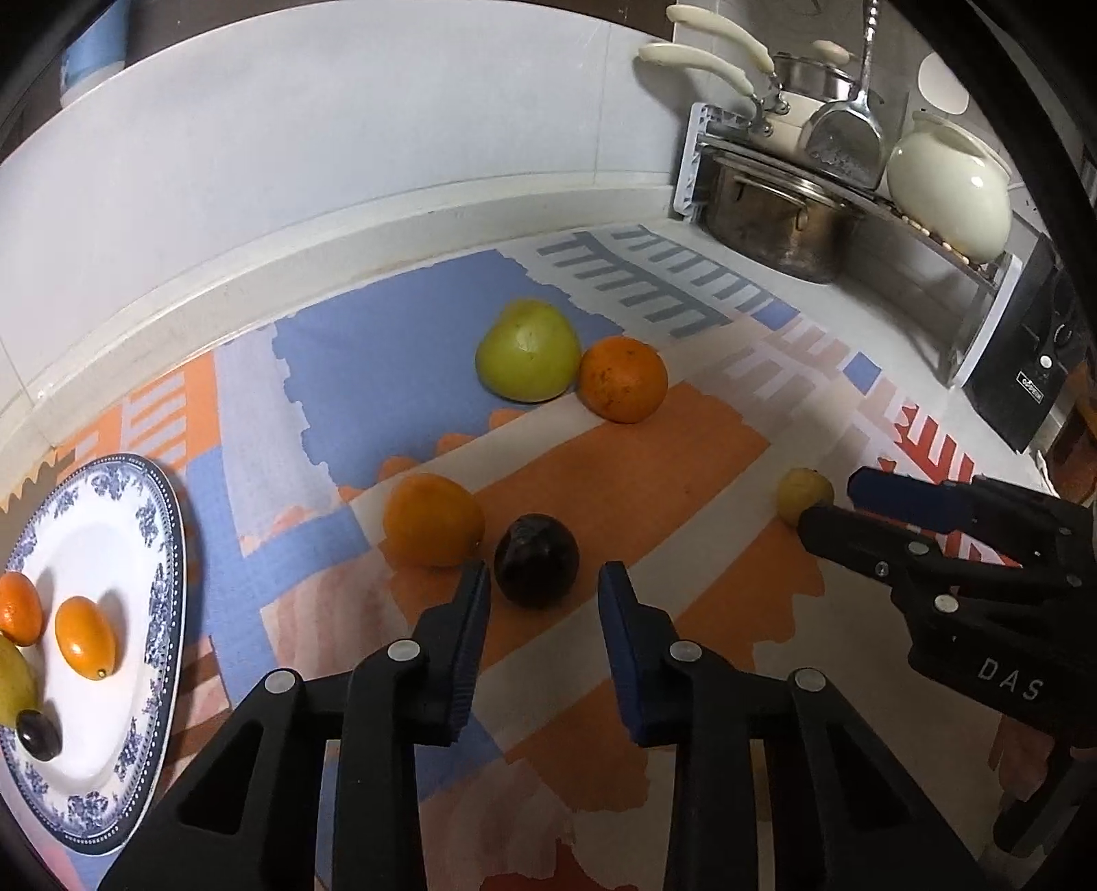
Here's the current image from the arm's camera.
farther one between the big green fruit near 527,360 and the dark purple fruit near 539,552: The big green fruit
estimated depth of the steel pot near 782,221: 33.5 centimetres
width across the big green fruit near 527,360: 4.2 centimetres
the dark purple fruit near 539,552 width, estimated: 2.7 centimetres
